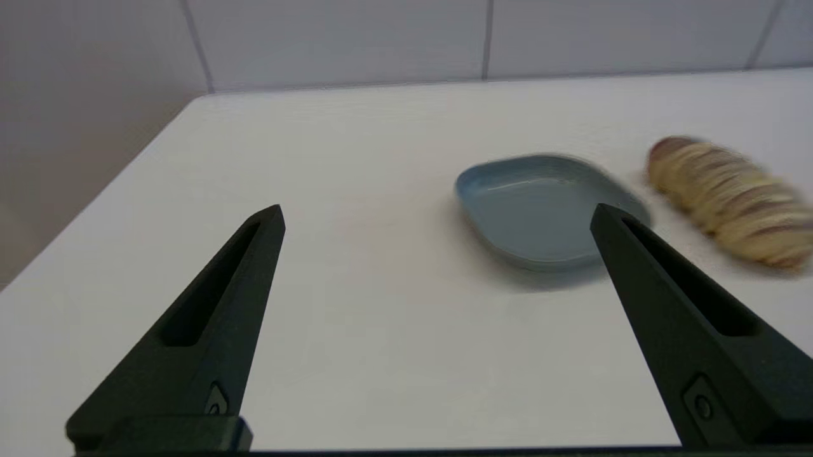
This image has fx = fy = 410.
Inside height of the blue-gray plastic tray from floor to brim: 0.018 meters
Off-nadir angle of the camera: 52 deg
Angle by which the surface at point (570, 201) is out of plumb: 88 deg
